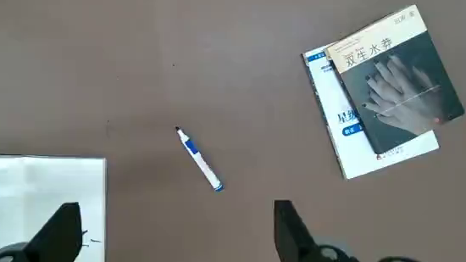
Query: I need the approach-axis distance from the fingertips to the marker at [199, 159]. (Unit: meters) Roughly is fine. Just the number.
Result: 0.42
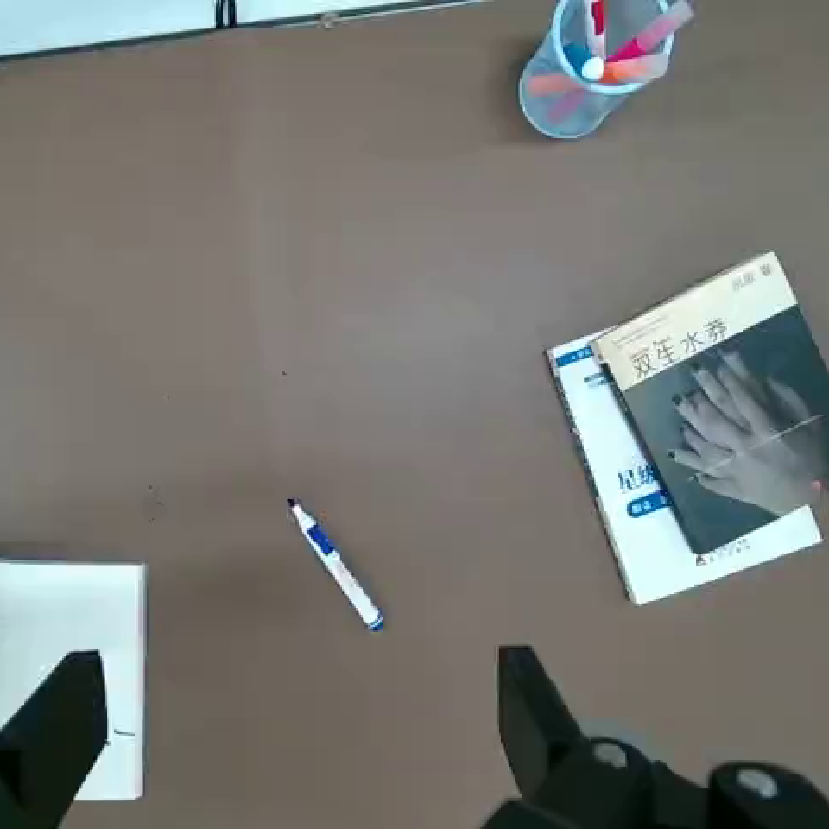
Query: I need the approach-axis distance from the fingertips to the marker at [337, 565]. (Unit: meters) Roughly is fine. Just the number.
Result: 0.42
